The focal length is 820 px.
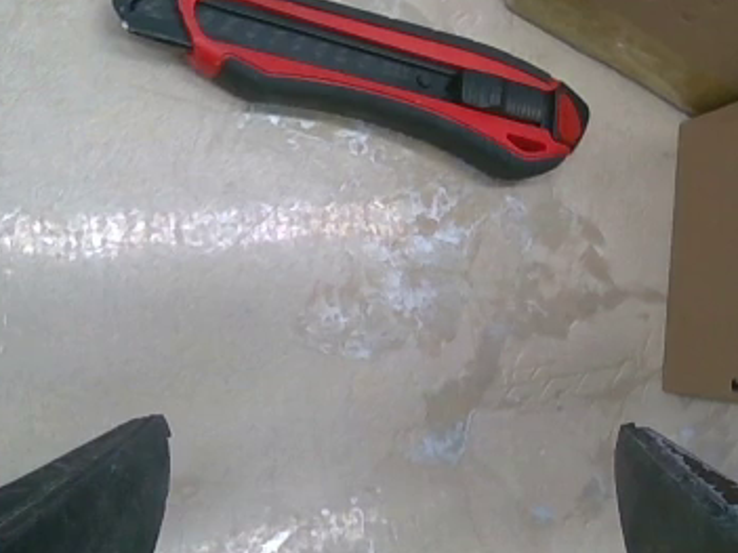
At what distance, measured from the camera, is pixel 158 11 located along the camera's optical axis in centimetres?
23.6

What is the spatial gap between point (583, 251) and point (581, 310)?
0.022 m

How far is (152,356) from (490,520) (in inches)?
4.95

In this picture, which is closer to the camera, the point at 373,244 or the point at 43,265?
the point at 43,265

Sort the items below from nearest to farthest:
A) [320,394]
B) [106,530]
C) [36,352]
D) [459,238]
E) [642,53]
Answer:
[106,530] → [36,352] → [320,394] → [459,238] → [642,53]

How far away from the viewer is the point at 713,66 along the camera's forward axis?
0.977 ft

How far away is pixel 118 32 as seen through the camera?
0.244 metres

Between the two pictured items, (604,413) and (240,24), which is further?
(604,413)

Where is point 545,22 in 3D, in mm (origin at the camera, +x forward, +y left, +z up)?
(300, -65, 93)

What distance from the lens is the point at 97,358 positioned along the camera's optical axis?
231mm

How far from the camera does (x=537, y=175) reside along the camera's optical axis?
298 millimetres

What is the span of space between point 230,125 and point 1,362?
9.3 centimetres

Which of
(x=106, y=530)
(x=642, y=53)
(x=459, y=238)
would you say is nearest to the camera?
(x=106, y=530)

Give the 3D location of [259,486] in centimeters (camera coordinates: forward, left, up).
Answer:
(24.5, 3.2, -6.3)

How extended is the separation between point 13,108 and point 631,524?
191 mm

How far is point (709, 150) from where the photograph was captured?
31.1cm

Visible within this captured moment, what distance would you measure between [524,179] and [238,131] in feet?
0.327

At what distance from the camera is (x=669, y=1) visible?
272 mm

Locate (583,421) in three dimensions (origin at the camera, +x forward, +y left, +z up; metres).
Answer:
(0.296, -0.079, -0.054)

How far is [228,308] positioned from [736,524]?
0.178m

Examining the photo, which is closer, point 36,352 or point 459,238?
point 36,352

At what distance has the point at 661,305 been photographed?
1.039 feet

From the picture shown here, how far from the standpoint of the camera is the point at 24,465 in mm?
221
